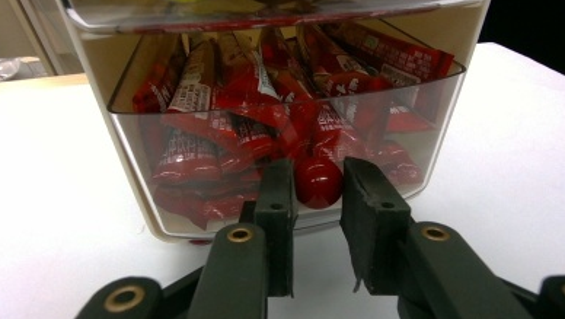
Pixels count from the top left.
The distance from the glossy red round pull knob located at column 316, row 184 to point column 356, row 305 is 2.8 in.
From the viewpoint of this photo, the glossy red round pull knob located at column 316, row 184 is 3.4 in away.
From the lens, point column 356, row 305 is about 5.1 in away.
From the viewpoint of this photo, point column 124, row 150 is 4.2 in away.
